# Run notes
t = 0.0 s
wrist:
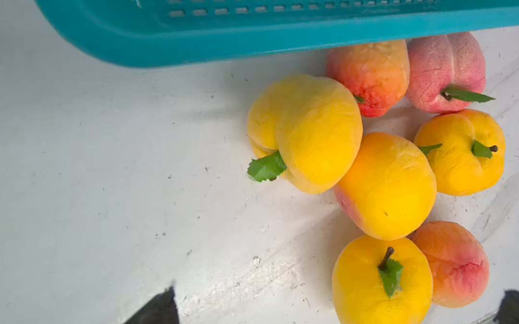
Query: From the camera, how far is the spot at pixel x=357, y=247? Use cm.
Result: approximately 24.7 centimeters
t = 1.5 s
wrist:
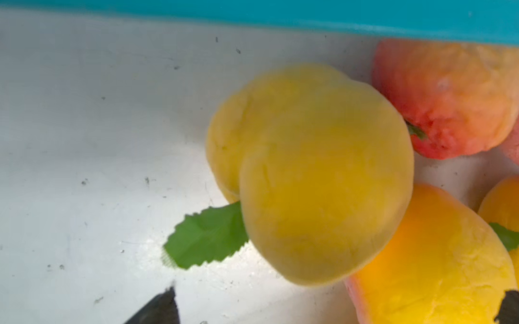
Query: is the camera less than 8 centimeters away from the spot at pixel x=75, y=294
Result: no
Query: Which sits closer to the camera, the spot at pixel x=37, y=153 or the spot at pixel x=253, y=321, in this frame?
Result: the spot at pixel x=37, y=153
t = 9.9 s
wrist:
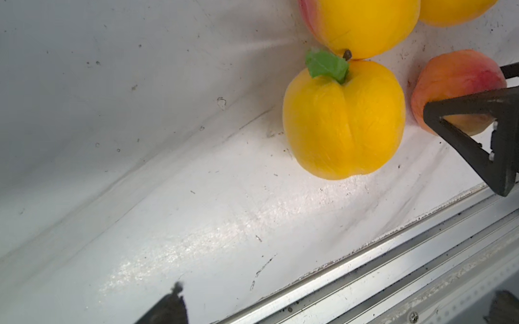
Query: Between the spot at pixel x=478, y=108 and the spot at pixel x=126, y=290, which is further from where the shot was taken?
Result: the spot at pixel x=126, y=290
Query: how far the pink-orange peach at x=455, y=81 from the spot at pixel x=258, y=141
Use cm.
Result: approximately 14.5 centimeters
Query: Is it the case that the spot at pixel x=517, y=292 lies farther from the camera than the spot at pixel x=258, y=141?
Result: yes
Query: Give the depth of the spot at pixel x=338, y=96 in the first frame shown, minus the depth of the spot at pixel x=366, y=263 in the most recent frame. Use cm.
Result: -7.6 centimeters
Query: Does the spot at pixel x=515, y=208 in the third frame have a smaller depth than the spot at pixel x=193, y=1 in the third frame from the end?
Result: no
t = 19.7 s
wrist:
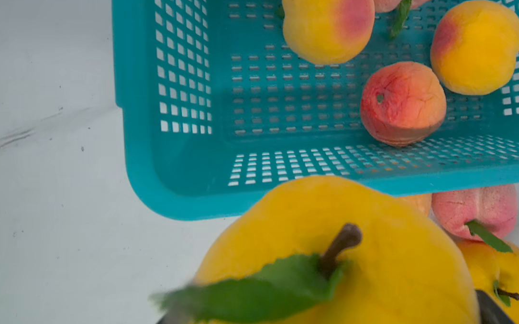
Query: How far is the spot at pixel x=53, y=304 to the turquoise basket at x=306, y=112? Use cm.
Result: approximately 24.6 centimeters
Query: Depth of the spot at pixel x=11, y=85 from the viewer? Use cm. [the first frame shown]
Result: approximately 21.9 centimeters
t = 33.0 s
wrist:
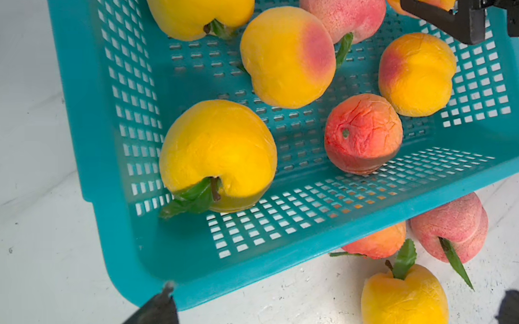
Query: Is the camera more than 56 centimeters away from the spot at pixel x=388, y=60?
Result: no
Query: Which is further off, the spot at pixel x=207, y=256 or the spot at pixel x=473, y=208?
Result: the spot at pixel x=473, y=208
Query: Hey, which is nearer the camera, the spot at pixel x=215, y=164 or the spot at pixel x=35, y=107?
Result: the spot at pixel x=215, y=164
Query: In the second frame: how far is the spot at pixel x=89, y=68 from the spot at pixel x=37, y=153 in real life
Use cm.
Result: approximately 3.9 centimeters
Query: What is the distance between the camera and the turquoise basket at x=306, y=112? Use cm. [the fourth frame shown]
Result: approximately 29.4 centimeters
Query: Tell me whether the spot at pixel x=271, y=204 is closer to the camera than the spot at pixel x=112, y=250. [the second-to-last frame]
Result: yes
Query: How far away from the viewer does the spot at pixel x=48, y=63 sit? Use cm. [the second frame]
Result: approximately 14.6 centimeters
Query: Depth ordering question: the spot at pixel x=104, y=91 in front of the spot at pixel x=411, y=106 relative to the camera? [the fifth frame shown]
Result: yes
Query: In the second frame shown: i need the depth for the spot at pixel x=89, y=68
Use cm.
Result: approximately 14.8 centimeters
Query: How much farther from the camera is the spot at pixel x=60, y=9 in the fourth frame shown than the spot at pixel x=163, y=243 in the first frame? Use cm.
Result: 4.3 centimeters
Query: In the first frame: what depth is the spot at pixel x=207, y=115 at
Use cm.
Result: approximately 24.7 centimeters
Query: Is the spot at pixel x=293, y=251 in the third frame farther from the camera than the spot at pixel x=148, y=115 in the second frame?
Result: yes
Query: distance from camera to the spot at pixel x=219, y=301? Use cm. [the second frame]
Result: approximately 18.3 centimeters
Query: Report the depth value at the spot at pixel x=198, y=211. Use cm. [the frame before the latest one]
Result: approximately 19.7 centimeters
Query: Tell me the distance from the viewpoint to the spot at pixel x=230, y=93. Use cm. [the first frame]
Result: approximately 25.0 centimeters
